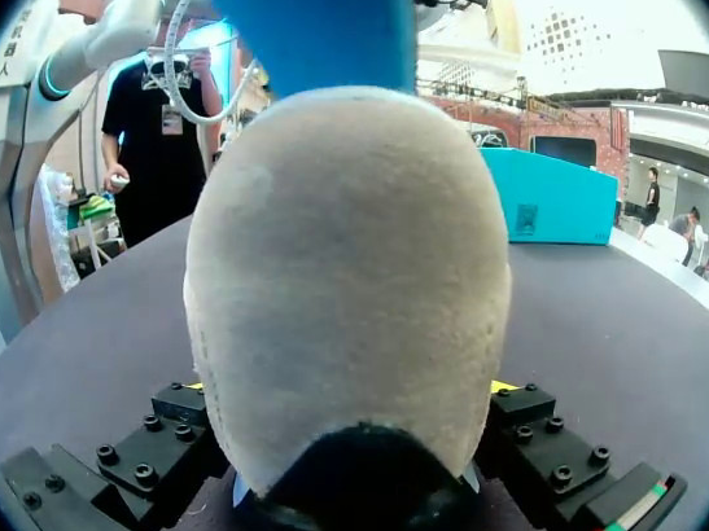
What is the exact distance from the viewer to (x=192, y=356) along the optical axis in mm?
150

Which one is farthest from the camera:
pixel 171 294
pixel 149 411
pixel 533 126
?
pixel 533 126

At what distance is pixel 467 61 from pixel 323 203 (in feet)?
19.004

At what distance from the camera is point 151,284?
0.249m

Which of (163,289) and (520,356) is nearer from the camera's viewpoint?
(520,356)

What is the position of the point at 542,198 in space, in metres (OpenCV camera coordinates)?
(0.288, -0.105, 0.338)

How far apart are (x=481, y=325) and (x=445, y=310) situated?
0.011 m

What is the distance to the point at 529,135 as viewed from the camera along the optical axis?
4.388 m

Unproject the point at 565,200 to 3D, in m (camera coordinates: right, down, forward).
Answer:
(0.345, -0.111, 0.339)

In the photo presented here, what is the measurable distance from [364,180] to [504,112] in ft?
19.851

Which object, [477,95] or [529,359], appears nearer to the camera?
[529,359]

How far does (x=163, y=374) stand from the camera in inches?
5.15

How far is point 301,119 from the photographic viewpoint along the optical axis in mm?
43

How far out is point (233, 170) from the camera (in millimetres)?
46

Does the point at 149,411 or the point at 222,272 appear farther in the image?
the point at 149,411

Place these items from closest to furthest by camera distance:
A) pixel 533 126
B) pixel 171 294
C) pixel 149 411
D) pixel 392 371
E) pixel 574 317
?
pixel 392 371 < pixel 149 411 < pixel 574 317 < pixel 171 294 < pixel 533 126

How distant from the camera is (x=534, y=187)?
331 mm

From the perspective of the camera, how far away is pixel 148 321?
18.2cm

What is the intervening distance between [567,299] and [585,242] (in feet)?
0.942

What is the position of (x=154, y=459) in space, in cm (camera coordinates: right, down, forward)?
(-4.8, 4.6, 3.9)

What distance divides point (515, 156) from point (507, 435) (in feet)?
1.234

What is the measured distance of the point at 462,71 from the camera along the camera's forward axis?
388.8 cm
